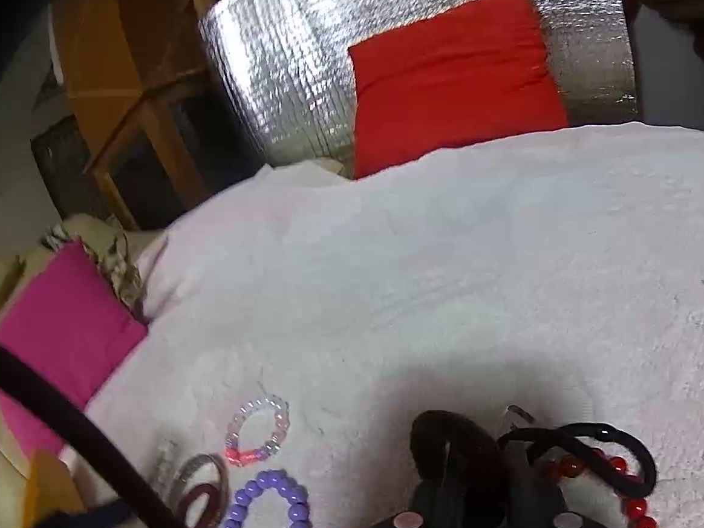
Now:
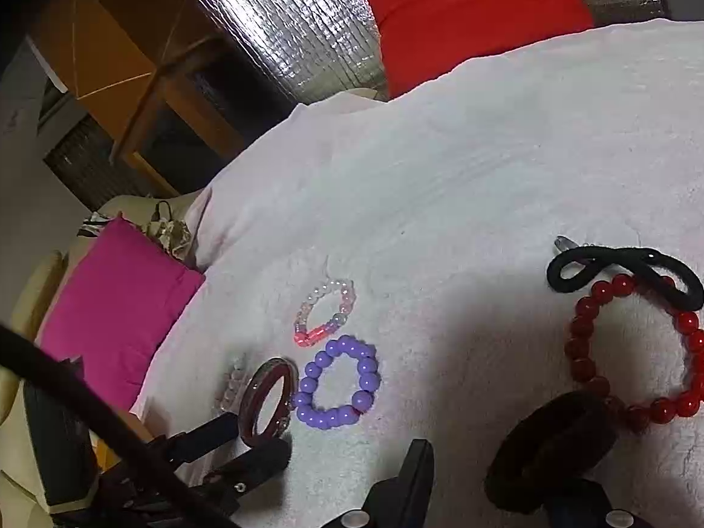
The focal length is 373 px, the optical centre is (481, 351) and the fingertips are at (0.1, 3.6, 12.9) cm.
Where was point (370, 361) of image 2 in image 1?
[301, 508]
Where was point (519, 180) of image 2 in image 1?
[474, 319]
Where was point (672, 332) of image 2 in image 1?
[619, 515]
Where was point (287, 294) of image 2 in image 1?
[222, 395]
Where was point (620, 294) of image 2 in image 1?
[569, 474]
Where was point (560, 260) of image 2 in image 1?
[508, 438]
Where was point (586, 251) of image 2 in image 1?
[536, 431]
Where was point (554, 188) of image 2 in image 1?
[512, 336]
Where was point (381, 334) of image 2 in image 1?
[313, 478]
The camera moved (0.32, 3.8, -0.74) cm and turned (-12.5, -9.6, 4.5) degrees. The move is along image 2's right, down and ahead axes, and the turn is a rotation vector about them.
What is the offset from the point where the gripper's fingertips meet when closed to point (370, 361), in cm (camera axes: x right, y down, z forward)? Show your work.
Match in image 1: (301, 508)
Lens distortion: too large to triangulate
Estimated depth ~ 17.7 cm
Right of the camera = (x - centre x) * depth / focal length = (370 - 481) * 17.7 / 373 = -5.3 cm
Down from the camera = (y - centre y) * depth / focal length = (361 - 351) * 17.7 / 373 = 0.5 cm
Offset = (right, down, depth) - fingertips = (-5.3, 0.5, 17.7) - (0.1, 3.6, 12.9) = (-5.4, -3.1, 4.8) cm
Would closing now pinch that exact spot? no
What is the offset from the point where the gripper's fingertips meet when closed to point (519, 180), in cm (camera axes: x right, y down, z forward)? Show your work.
Match in image 1: (474, 319)
Lens distortion: too large to triangulate
Estimated depth ~ 20.6 cm
Right of the camera ~ 2.3 cm
Down from the camera ~ -10.3 cm
Offset = (right, down, depth) - fingertips = (2.3, -10.3, 20.6) - (0.1, 3.6, 12.9) = (2.2, -13.9, 7.7) cm
Would closing now pinch that exact spot? no
